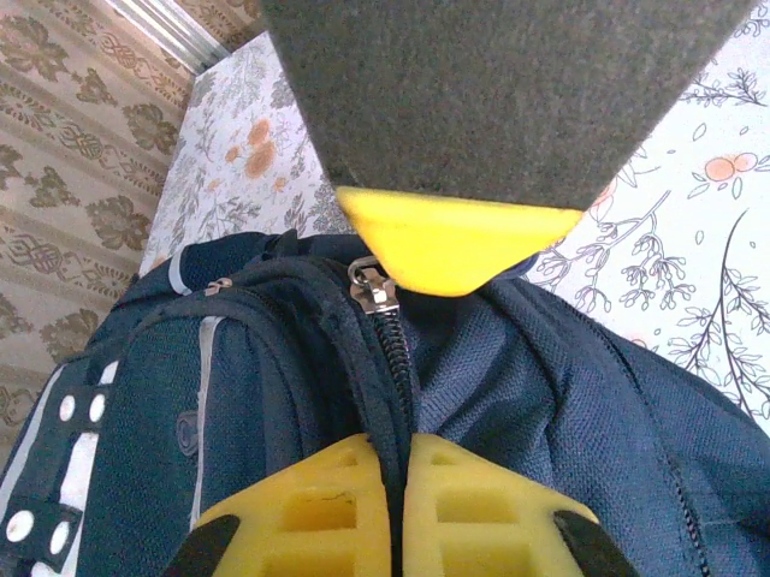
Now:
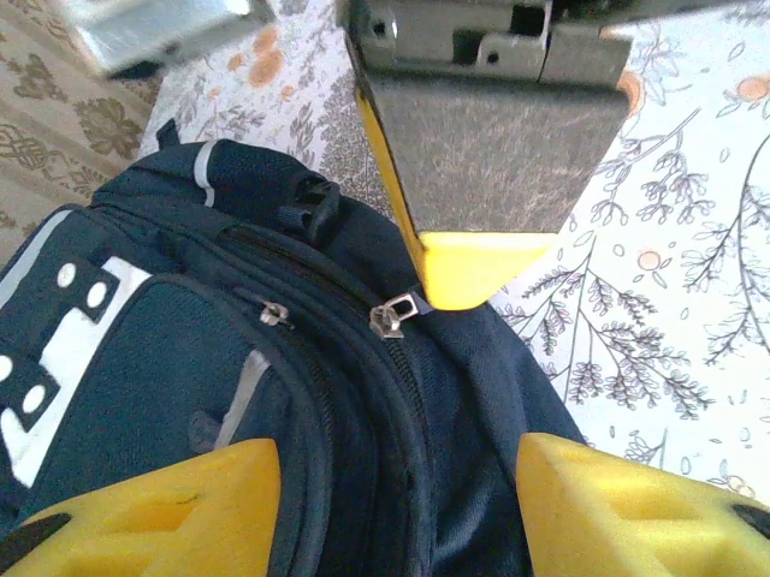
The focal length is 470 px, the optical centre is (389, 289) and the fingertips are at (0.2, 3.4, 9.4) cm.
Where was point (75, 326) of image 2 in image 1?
[85, 447]
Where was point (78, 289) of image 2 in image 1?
[81, 413]
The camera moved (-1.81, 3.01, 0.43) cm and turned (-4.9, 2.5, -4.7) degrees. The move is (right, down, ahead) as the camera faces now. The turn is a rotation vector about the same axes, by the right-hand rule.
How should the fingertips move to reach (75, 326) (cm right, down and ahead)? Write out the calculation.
Same point in image 1: (85, 447)
Lens distortion: small
With the camera's turn undone = (85, 447) rotated by (4.9, -2.5, 4.7) degrees = (52, 381)
Disparity in y = 381 - 326 = 55 px
Pixels from centre = 381 - 289 = 92 px
Depth = (focal length * move down - pixels from centre * move ahead) / disparity = (470 * 3.01 - 92 * 0.43) / 55 = (1414.7 - 39.56) / 55 = 1375.14 / 55 = 25.0 cm
Right of the camera: about -16.9 cm
Down from the camera: about 2.0 cm
From the fingertips = (right, down, depth) - fingertips = (-16.9, 2.0, 25.0) - (0.2, 3.4, 9.4) = (-17.1, -1.4, 15.6) cm
Is that point where the fingertips would close? no
